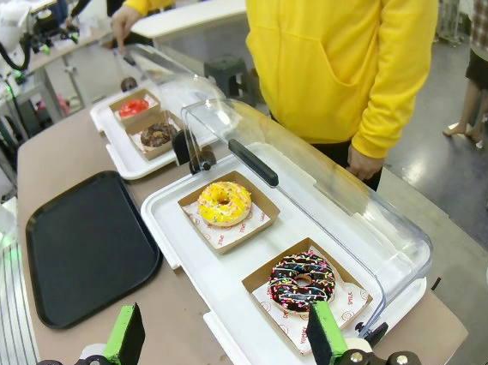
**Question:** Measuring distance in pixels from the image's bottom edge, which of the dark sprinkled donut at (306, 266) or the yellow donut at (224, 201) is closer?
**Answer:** The dark sprinkled donut.

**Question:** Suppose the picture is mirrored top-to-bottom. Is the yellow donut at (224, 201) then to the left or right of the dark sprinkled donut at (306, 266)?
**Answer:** Left.

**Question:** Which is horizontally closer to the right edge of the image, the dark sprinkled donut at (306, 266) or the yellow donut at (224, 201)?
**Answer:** The dark sprinkled donut.

